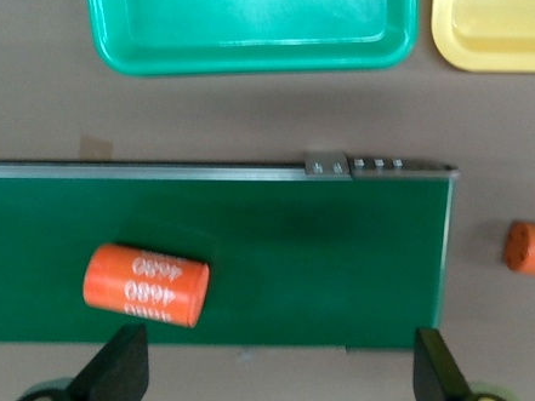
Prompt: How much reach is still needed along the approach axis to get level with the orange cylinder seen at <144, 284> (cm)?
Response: 18.5 cm

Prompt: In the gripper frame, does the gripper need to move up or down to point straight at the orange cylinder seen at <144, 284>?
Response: Down

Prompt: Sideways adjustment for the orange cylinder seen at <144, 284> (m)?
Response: Left 0.116 m

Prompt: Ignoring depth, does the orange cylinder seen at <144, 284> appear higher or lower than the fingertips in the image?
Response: Higher

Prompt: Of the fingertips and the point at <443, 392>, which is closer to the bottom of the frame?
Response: The point at <443, 392>

